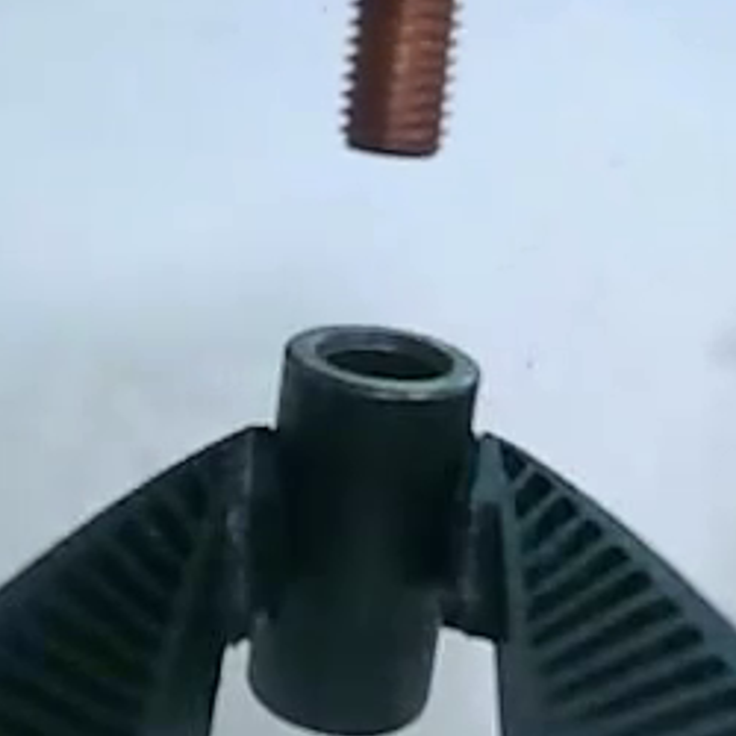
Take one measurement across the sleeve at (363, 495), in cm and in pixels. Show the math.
Physical size: about 3.9 cm
Opposite edges: (334, 735), (384, 329)
Apparent size = sqrt((384 - 334)^2 + (735 - 329)^2) = 409 px
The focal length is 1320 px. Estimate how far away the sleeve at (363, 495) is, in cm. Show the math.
Depth = focal length * physical size / apparent size = 1320 * 3.9 / 409 = 12.6 cm
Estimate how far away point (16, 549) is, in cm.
21.8
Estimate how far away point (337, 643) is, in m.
0.12
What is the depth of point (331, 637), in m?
0.12
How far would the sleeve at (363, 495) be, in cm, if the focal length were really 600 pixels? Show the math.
Depth = focal length * physical size / apparent size = 600 * 3.9 / 409 = 5.7 cm
